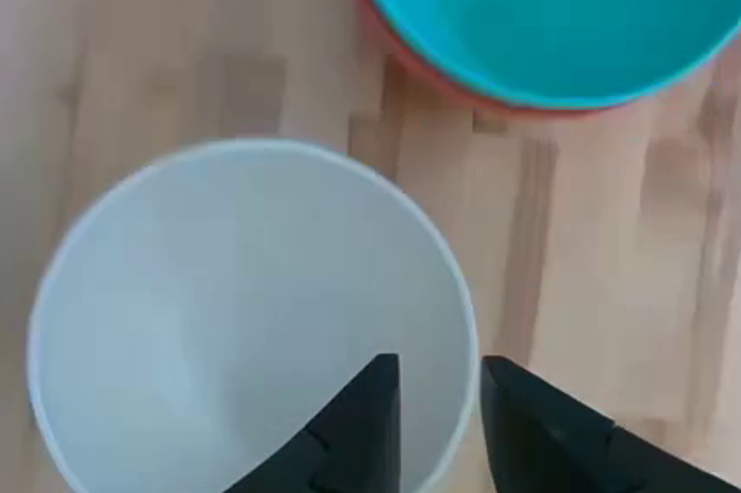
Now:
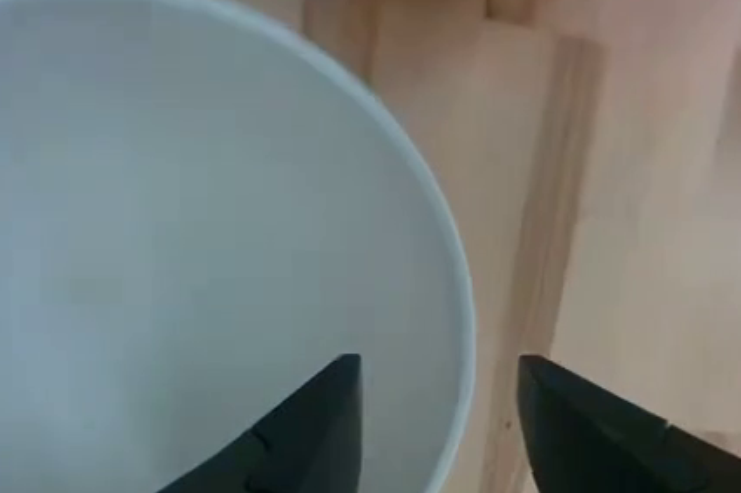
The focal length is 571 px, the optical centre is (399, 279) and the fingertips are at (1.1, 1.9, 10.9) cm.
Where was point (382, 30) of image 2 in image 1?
[403, 142]
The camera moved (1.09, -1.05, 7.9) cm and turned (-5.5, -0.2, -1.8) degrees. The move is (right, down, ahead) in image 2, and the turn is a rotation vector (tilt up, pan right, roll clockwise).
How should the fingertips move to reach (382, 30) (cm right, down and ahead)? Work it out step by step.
In image 1: (403, 142)
Lens distortion: small
Without the rotation = (403, 142) rotated by (5.5, 0.2, 1.8) degrees = (410, 83)
Shift in y = 83 − 30 = 53 px
Pixels from centre = 83 − 279 = -196 px
Depth = (focal length × move down − pixels from centre × move ahead) ÷ shift = (571 × (-1.05) − (-196) × 7.9) ÷ 53 = (-599.55 − (-1548.4)) ÷ 53 = 948.85 ÷ 53 = 17.9 cm
Right of the camera = (x − centre x) × depth ÷ focal length = (382 − 399) × 17.9 ÷ 571 = -0.5 cm
Down from the camera = (y − centre y) × depth ÷ focal length = (30 − 279) × 17.9 ÷ 571 = -7.8 cm
From the fingertips = (right, down, depth) − fingertips = (-0.5, -7.8, 17.9) − (1.1, 1.9, 10.9) = (-1.6, -9.7, 7.0) cm
Between the fingers? no
